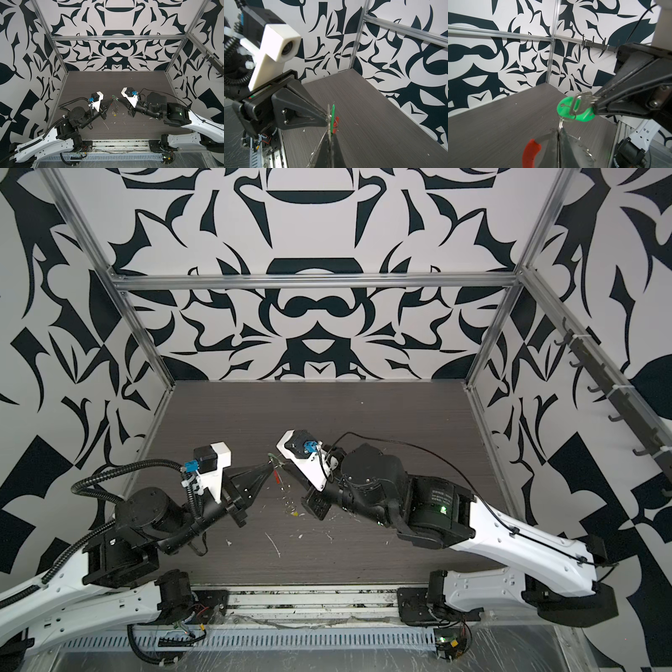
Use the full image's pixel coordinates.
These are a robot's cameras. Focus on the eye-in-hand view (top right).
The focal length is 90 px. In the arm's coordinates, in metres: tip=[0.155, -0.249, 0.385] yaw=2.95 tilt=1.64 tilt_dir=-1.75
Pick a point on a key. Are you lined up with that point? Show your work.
Key: at (586, 100)
Going straight down, the gripper lands at: (557, 134)
Error right in the picture ≈ 0.020 m
Error up in the picture ≈ 0.004 m
Picture right, in the arm's axes = (cos(yaw), sin(yaw)) = (cos(2.95), sin(2.95)) = (-0.982, 0.190)
Picture up, in the arm's axes = (-sin(yaw), cos(yaw)) = (-0.190, -0.982)
Move = error right × picture right + error up × picture up = 0.020 × (-0.982, 0.190) + 0.004 × (-0.190, -0.982) = (-0.020, 0.000) m
Goal = tip + move = (0.155, -0.249) + (-0.020, 0.000) = (0.135, -0.249) m
Length of the move = √((-0.020)² + 0.000²) = 0.02000 m
Lined up (within 0.02 m)? 0.02000 ≥ 0.02, so no
